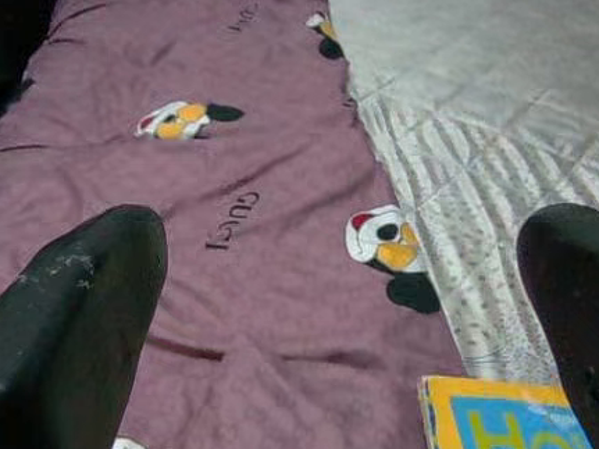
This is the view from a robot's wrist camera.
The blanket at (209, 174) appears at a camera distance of 61.6 centimeters.
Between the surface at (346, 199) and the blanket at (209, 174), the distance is 15.4 centimeters.
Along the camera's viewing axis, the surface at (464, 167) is 64.9 centimeters out.
